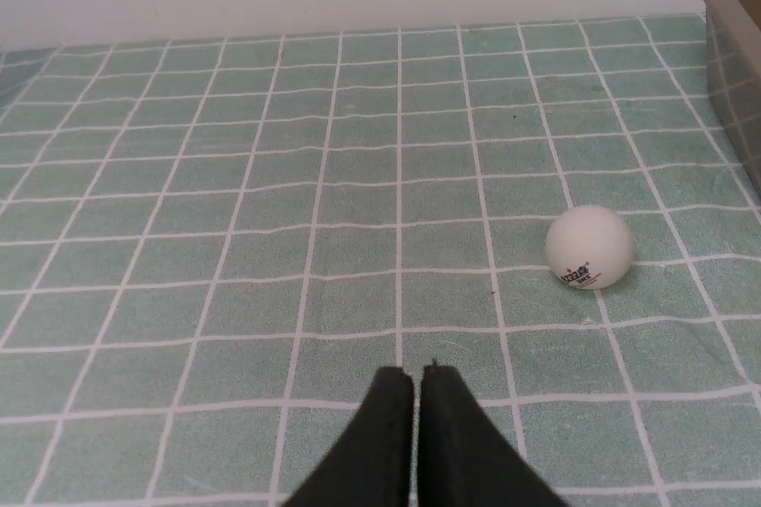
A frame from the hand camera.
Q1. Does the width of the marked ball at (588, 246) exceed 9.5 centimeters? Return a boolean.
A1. false

